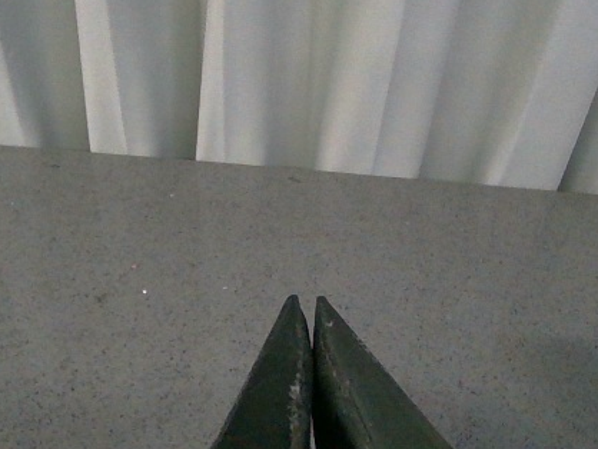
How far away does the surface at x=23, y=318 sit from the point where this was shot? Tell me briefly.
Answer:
Somewhere near 44.3 centimeters.
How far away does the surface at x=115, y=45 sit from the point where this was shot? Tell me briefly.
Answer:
Somewhere near 56.3 centimeters.
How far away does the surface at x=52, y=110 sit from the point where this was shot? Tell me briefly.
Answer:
Somewhere near 65.6 centimeters.
